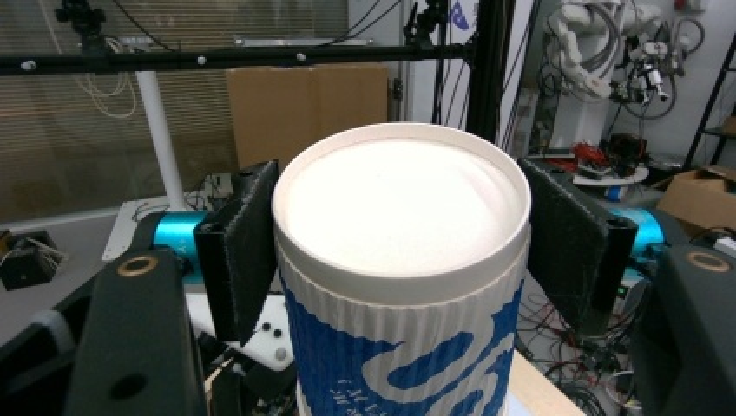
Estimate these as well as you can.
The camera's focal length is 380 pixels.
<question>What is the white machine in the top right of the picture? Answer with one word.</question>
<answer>Robot</answer>
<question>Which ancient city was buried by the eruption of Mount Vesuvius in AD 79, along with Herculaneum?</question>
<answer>Pompeii</answer>
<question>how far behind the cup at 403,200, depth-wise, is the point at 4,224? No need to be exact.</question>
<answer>6 ft</answer>
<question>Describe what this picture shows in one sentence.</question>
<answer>A robotic gripper with black fingers holds a white and blue ribbed container in a cluttered lab, with a white robot arm and cardboard boxes in the background.</answer>
